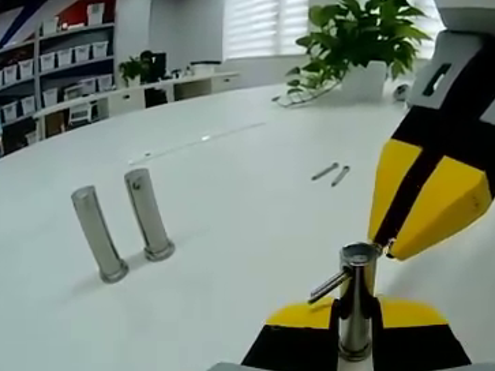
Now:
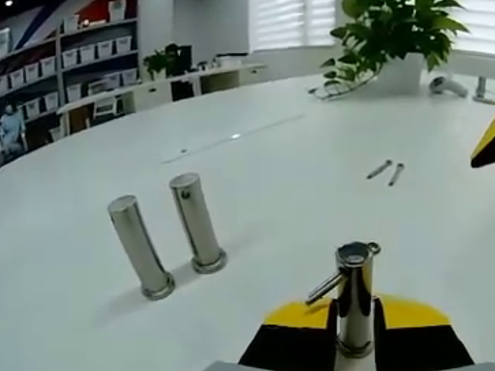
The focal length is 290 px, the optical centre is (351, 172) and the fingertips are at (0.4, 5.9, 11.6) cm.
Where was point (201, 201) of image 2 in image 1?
[150, 193]
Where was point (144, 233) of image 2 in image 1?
[101, 221]
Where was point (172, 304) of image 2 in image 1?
[124, 287]
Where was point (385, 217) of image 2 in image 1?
[326, 215]
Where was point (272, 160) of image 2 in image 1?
[228, 163]
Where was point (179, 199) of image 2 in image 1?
[131, 190]
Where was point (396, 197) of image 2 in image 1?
[336, 196]
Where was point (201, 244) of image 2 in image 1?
[150, 234]
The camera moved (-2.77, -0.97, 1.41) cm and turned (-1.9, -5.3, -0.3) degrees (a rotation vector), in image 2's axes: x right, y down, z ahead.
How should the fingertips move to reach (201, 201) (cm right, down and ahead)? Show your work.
In image 1: (150, 193)
Lens distortion: noticeable, but triangulation still works here
With the camera's turn undone = (150, 193) rotated by (1.9, 5.3, 0.3) degrees = (188, 182)
Parallax in y = 182 - 201 = -19 px
Pixels from centre = 182 - 172 = 10 px
Depth = (focal length * move down - pixels from centre * move ahead) / parallax = (290 * (-0.97) - 10 * 1.41) / (-19) = (-281.3 - 14.1) / (-19) = -295.4 / (-19) = 15.5 cm
Right of the camera ≈ -9.0 cm
Down from the camera ≈ 1.7 cm
From the fingertips = (right, down, depth) - fingertips = (-9.0, 1.7, 15.5) - (0.4, 5.9, 11.6) = (-9.4, -4.2, 3.9) cm
If I closed now, would that point be between the fingertips? no
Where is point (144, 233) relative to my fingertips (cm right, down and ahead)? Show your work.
In image 1: (101, 221)
Lens distortion: too large to triangulate
Depth by eye ≈ 13.4 cm
Right of the camera ≈ -12.1 cm
Down from the camera ≈ 3.5 cm
From the fingertips = (right, down, depth) - fingertips = (-12.1, 3.5, 13.4) - (0.4, 5.9, 11.6) = (-12.5, -2.4, 1.8) cm
If I closed now, would that point be between the fingertips? no
